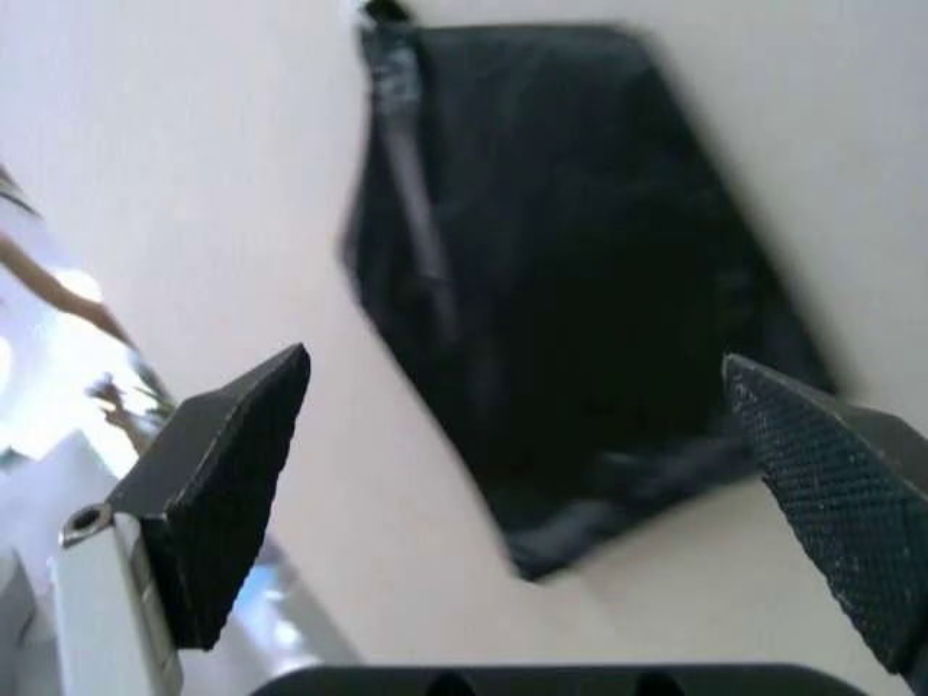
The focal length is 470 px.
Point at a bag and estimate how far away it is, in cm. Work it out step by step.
Pixel: (558, 268)
Endpoints: (384, 339), (704, 156)
Size in the image = √((704 - 384)² + (339 - 156)²) = 369 px
Physical size ≈ 29.3 cm
Depth = focal length · physical size / size in the image = 470 · 29.3 / 369 = 37.3 cm
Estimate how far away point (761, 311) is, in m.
0.324
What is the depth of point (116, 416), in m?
1.110
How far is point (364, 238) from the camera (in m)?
0.443
